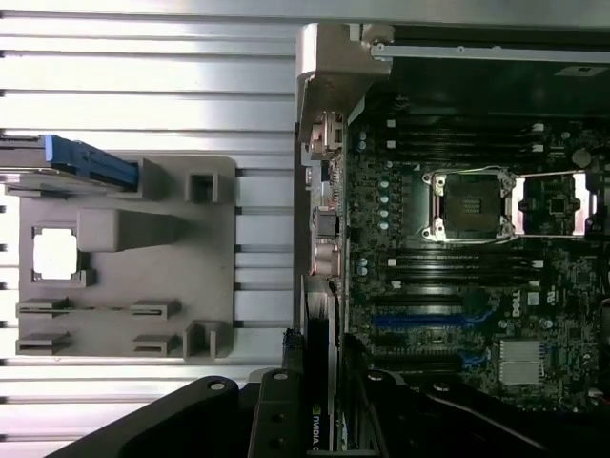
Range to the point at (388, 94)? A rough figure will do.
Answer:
32 cm
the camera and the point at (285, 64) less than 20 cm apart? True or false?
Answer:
false
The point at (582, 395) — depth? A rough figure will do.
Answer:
39 cm
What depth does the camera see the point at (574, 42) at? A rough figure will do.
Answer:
23 cm
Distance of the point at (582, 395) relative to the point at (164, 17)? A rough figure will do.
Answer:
59 cm
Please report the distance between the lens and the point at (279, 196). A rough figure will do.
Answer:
40 cm
